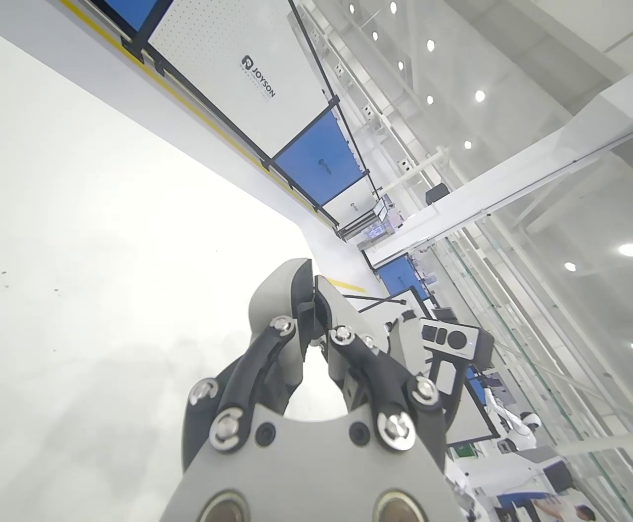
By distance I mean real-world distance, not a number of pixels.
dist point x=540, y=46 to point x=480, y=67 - 0.9 metres.
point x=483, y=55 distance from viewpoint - 2.7 metres.
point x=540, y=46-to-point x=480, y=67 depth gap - 0.8 metres.
